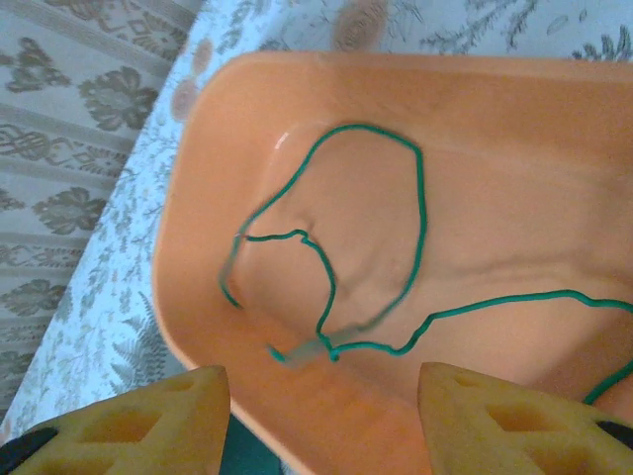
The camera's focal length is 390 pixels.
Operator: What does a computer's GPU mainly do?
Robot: Renders graphics and images
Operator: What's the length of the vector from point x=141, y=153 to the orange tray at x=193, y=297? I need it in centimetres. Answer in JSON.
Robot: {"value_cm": 21.0}
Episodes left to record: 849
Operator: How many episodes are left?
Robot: There are 849 episodes left to record.
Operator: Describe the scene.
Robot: A green cord lies in loose loops inside an orange plastic container. The container sits on a pale cloth with a leafy print, with patterned wallpaper or fabric at the upper left. Two yellowish gripper fingers reach in from the bottom edge.
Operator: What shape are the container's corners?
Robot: The container's corners are rounded.
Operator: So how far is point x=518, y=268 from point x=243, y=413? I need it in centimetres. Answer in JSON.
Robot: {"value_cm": 13.7}
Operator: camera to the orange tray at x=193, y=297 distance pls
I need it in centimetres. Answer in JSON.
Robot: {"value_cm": 23.6}
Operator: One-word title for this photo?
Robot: Cord
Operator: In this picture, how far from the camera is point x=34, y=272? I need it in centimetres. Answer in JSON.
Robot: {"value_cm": 44.9}
